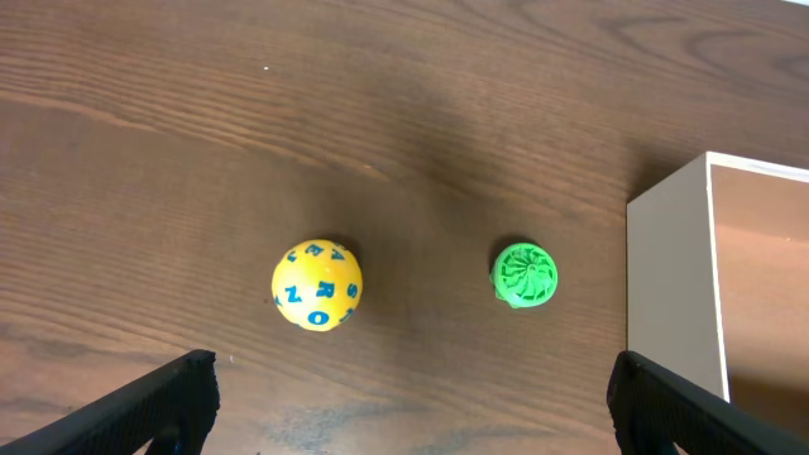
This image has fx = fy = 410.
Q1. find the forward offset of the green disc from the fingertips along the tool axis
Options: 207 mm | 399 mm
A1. 207 mm

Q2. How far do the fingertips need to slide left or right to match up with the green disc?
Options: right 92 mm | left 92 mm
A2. right 92 mm

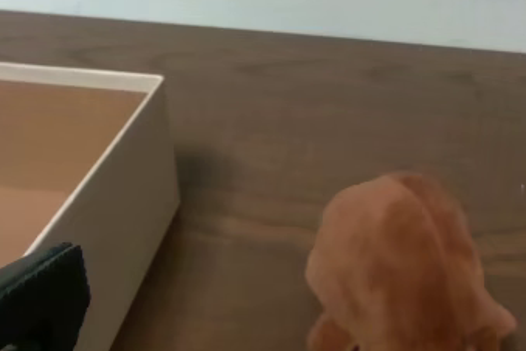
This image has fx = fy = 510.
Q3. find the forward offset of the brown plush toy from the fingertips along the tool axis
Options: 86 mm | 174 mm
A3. 86 mm

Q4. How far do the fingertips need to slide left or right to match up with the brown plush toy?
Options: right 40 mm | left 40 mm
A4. right 40 mm

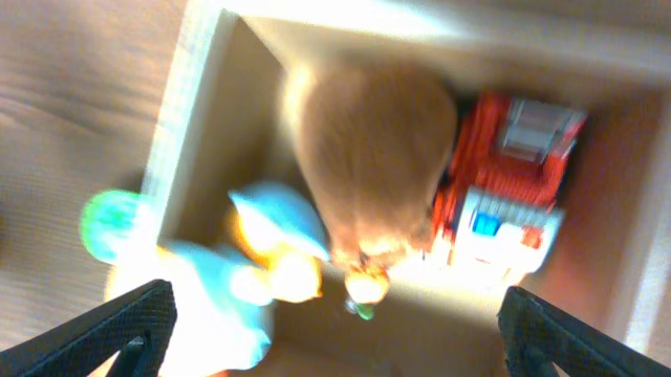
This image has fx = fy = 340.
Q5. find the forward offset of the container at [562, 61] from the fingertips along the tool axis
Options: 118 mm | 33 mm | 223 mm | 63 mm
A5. 63 mm

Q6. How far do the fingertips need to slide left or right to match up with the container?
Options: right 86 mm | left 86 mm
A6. right 86 mm

